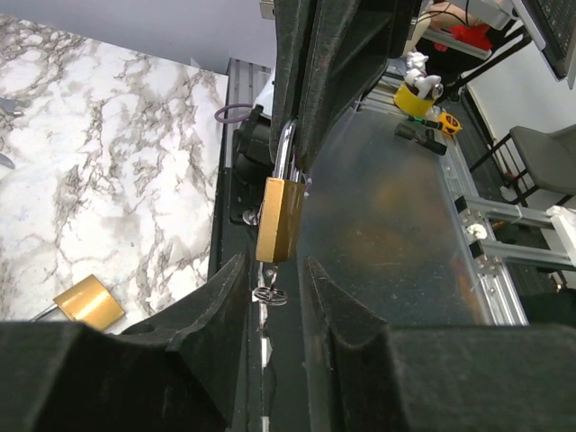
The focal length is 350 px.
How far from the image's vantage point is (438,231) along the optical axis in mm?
719

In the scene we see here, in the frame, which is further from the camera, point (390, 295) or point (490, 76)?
point (490, 76)

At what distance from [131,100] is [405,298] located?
23.26 inches

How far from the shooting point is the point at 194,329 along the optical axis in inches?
2.89

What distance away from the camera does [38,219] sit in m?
0.46

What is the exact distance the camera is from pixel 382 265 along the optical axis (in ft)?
2.04

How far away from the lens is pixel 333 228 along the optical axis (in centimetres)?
62.5

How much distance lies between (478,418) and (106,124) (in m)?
0.66

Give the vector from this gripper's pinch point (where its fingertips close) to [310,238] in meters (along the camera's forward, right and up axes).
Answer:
(0.448, 0.039, -0.013)

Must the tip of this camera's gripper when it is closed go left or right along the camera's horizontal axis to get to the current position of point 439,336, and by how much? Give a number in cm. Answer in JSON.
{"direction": "right", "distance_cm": 2.0}

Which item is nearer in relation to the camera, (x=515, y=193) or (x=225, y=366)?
(x=225, y=366)

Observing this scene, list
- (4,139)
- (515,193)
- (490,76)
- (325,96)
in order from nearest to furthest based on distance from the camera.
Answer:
(325,96) → (4,139) → (515,193) → (490,76)

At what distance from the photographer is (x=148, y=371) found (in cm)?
4.8

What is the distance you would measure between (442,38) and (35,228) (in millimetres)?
1295

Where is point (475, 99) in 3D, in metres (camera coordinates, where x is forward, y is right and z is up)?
(2.745, 1.455, 0.949)

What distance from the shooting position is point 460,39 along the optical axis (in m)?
1.21

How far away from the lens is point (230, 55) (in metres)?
0.75

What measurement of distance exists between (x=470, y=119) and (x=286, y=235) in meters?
2.99

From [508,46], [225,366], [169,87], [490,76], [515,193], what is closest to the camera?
[225,366]

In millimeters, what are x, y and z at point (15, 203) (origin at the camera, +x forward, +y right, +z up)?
(463, -365, 22)

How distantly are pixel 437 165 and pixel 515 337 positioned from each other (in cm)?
87.4

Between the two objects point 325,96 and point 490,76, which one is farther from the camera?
point 490,76

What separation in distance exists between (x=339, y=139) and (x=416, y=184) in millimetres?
195

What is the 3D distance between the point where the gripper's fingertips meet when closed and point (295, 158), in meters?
0.04

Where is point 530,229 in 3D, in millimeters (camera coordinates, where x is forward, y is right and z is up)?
(836, 576, -23)

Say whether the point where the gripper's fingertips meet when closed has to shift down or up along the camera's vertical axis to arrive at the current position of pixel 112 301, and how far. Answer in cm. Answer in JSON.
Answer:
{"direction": "down", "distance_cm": 8.1}

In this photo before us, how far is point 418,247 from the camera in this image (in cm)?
67.7
